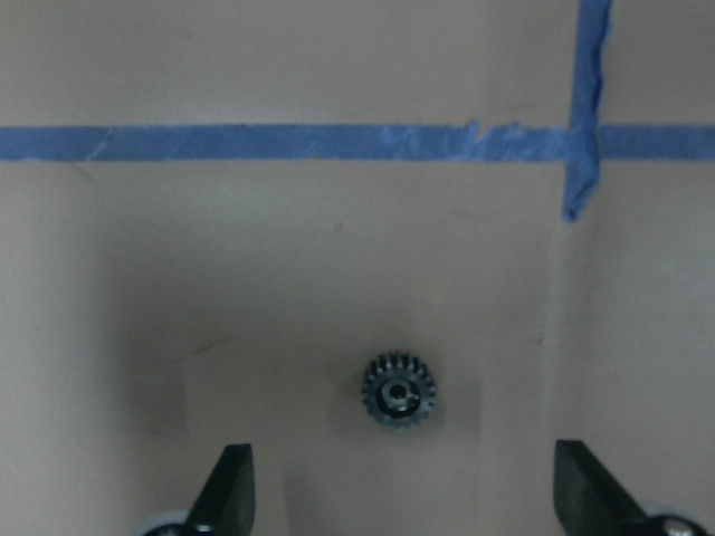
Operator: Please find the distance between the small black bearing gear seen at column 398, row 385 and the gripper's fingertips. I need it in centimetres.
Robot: 2.4cm.
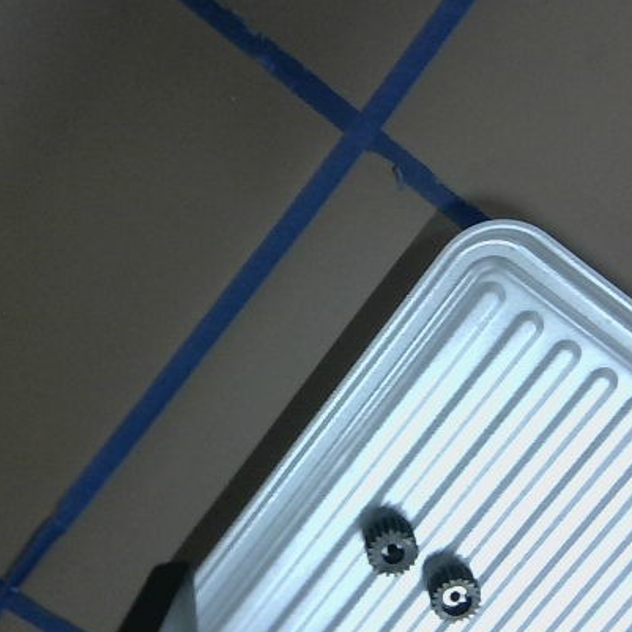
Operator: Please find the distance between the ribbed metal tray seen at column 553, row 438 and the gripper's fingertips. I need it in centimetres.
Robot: 15.8cm.
